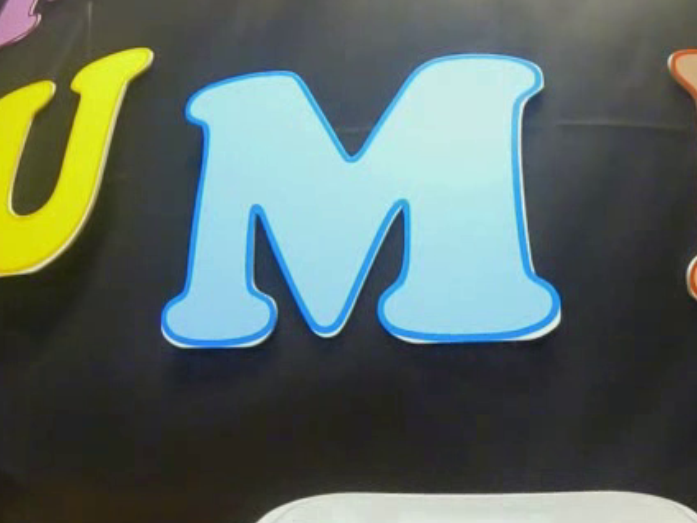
What distance is the point at column 350, row 168 from the camera at (centimetres)? Round it.

44 cm.

the depth at the point at column 454, row 15 (centimetres)? Round it.

47 cm.

What's nearer the camera in this picture, the point at column 684, row 125 or the point at column 211, row 2?

The point at column 684, row 125.

